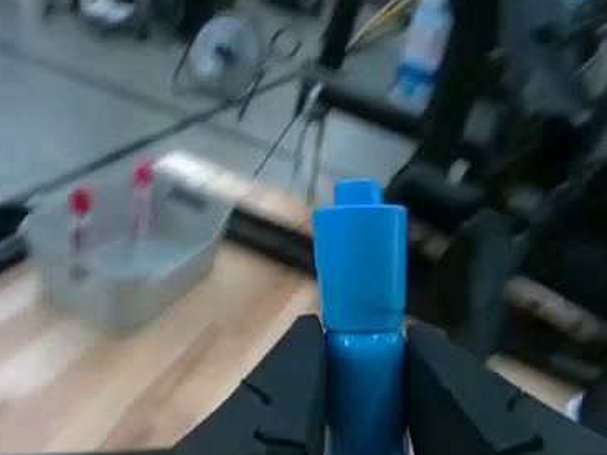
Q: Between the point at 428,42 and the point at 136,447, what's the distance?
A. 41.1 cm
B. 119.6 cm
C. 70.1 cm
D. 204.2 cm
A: C
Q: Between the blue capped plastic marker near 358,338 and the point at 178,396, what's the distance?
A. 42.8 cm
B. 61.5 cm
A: A
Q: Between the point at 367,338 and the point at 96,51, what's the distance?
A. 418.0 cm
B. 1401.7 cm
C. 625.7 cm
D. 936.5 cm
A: A
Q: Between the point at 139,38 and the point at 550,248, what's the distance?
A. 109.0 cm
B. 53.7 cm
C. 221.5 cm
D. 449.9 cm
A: D
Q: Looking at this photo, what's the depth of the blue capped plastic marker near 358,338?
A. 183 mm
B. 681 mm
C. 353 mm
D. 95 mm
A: D
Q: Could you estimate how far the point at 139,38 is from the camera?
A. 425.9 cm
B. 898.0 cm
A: A
